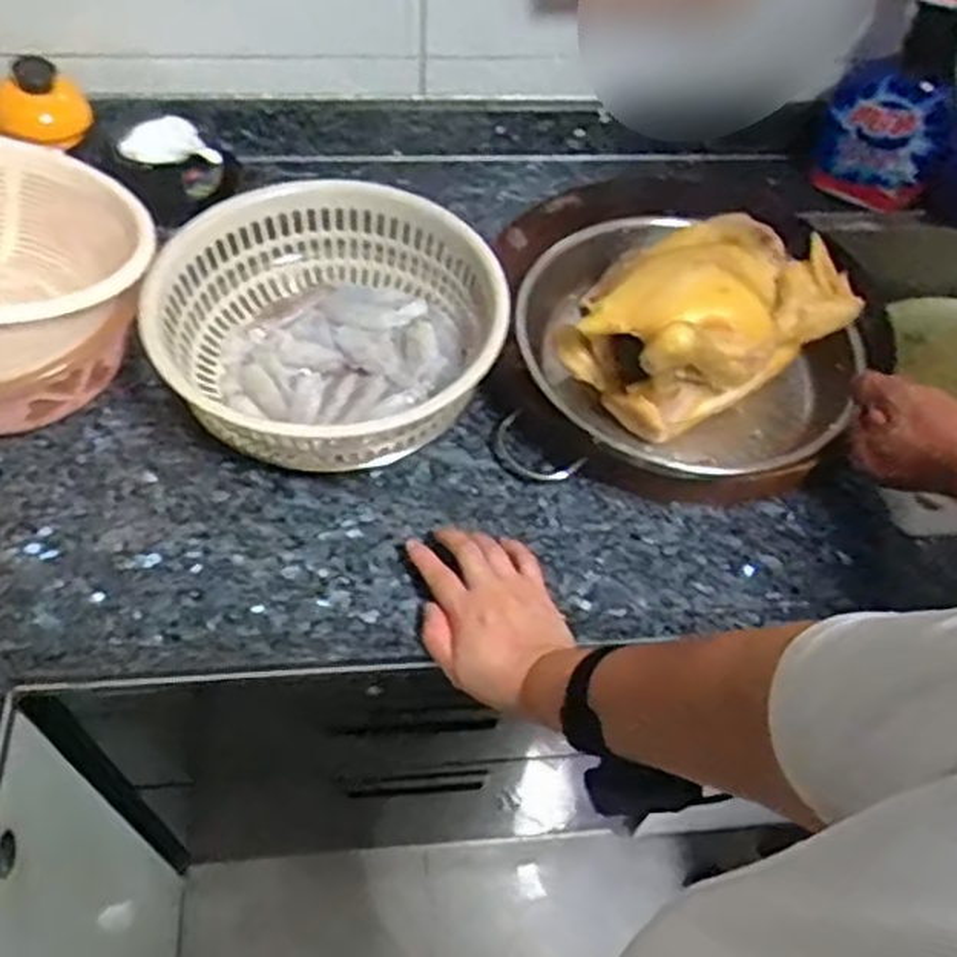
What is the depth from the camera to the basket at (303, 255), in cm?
76.1
